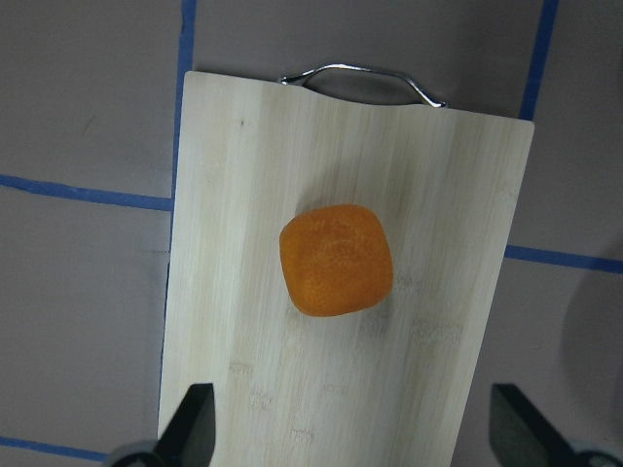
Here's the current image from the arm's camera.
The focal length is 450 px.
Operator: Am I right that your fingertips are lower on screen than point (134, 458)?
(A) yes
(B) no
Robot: (B) no
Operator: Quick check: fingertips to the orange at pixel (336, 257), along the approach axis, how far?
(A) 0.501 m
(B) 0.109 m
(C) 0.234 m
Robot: (B) 0.109 m
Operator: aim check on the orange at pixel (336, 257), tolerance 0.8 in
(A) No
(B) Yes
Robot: (A) No
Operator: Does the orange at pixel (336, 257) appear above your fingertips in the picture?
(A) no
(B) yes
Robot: (B) yes
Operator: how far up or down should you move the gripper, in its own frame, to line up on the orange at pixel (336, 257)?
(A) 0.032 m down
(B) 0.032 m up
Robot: (B) 0.032 m up
